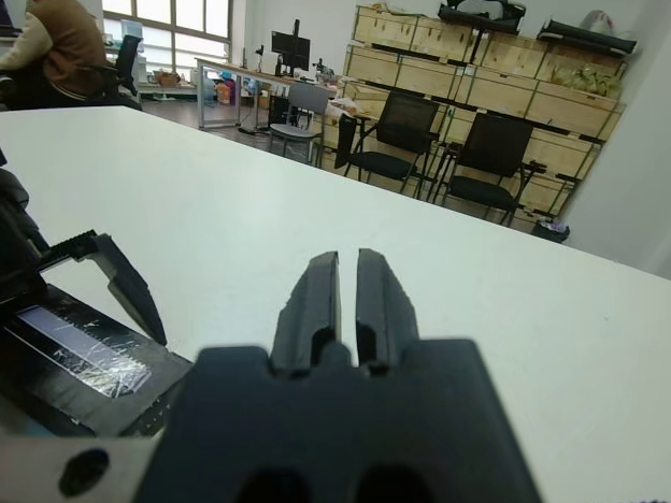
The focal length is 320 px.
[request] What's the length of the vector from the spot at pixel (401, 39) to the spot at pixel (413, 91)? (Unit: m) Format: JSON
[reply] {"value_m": 0.46}
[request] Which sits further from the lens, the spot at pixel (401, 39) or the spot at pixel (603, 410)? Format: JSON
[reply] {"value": "spot at pixel (401, 39)"}
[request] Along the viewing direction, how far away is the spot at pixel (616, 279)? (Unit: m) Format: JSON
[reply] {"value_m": 0.48}
